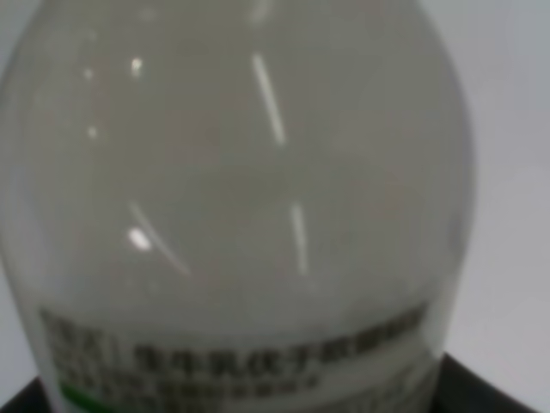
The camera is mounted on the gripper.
Question: How far back from the lens is the spot at column 520, row 197? Roughly is fine.
Answer: 37 cm.

Question: Check whether the distance from the camera to the spot at column 502, row 280 is below 60 cm. (yes/no)
Answer: Yes.

Question: Can you measure the spot at column 518, row 164 to the spot at column 481, row 52? Roughly is fine.
Answer: 9 cm.

Question: the camera and the spot at column 474, row 288 less than 70 cm apart? (yes/no)
Answer: Yes.

